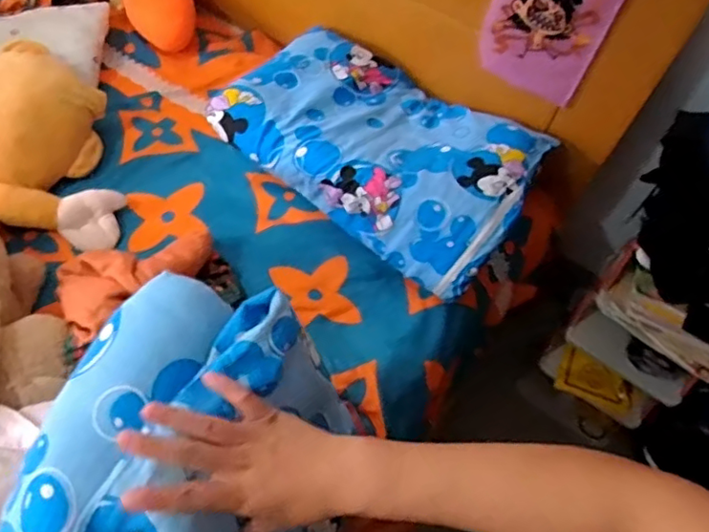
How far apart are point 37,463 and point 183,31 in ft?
3.54

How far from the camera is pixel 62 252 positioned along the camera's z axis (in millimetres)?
1017

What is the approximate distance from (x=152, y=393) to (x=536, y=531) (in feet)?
0.97

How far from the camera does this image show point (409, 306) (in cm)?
102.7

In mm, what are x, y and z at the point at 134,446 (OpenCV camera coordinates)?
(-155, 126, 426)

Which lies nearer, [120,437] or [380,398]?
[120,437]

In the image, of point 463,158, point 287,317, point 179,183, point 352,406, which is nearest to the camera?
point 287,317

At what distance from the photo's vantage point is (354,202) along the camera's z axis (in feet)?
3.29

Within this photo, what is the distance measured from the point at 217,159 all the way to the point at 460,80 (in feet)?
1.68

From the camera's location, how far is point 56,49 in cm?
117.3

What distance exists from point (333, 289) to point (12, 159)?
60.9 cm

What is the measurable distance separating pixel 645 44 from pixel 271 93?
633 mm

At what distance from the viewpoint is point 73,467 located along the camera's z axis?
1.443 ft

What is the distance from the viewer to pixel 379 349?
944mm

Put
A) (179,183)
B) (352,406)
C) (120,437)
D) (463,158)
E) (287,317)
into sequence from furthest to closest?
(179,183) > (463,158) > (352,406) > (287,317) > (120,437)

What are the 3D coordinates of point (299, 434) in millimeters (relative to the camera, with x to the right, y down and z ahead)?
(-42, 125, 456)

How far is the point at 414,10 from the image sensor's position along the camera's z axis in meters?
1.10

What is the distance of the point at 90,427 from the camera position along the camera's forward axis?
1.487 ft

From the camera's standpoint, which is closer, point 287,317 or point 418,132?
point 287,317

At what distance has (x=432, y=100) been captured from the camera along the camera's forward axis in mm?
1154

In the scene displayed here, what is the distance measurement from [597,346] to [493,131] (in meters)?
0.53

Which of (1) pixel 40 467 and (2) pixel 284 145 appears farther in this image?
(2) pixel 284 145

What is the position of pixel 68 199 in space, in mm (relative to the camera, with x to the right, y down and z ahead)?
(-496, -117, 1007)
